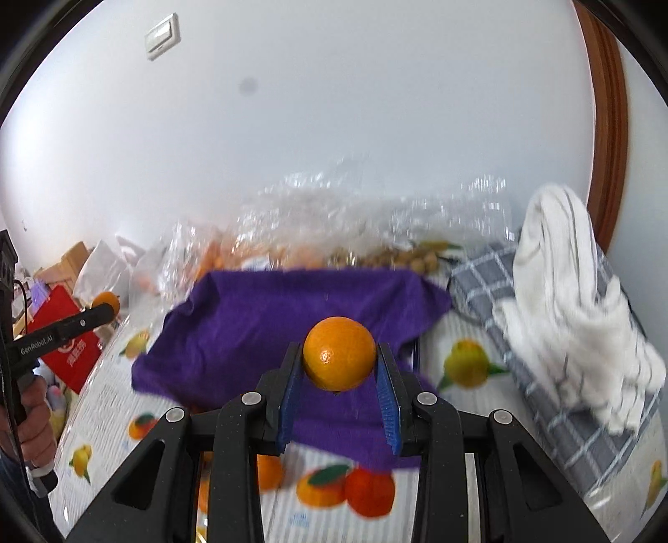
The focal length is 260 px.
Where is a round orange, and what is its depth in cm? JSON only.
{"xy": [339, 349], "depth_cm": 10.7}
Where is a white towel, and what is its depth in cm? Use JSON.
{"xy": [555, 306], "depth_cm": 18.2}
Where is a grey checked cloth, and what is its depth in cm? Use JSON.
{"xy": [476, 289], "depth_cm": 27.1}
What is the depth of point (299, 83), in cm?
29.9
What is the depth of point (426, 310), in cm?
26.7
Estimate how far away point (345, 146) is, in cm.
35.8
